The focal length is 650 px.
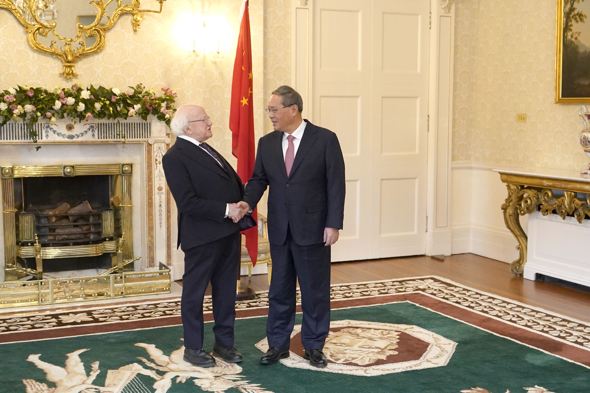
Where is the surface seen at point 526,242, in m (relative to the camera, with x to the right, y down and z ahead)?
(2.15, 0.43, 6.01)

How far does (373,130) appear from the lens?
667 cm

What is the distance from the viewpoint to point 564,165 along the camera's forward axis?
6035 millimetres

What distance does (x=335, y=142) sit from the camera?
3611 mm

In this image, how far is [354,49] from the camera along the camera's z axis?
650 cm

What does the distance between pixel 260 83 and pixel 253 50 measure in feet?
1.02

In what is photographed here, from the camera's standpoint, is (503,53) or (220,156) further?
(503,53)

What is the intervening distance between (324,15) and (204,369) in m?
3.96

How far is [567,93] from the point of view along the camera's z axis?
5902mm

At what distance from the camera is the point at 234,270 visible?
12.1 ft

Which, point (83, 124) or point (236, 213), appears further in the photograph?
point (83, 124)

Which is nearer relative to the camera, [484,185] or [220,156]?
[220,156]

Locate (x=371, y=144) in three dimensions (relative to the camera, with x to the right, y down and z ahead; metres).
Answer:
(0.79, -0.54, 6.68)

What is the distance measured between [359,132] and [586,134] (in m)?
2.15

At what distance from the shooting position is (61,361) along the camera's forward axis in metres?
3.70

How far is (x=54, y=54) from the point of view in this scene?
17.6 feet

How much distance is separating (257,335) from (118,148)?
2.42 m

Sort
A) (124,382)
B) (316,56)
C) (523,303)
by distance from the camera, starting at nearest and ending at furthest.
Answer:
(124,382)
(523,303)
(316,56)

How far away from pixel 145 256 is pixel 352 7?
315 cm

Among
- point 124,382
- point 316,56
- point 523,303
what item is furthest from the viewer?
point 316,56

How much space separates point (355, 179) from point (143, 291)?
98.5 inches

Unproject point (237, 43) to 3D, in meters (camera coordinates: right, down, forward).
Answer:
(-0.52, -1.37, 5.79)

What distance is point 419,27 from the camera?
22.1 ft
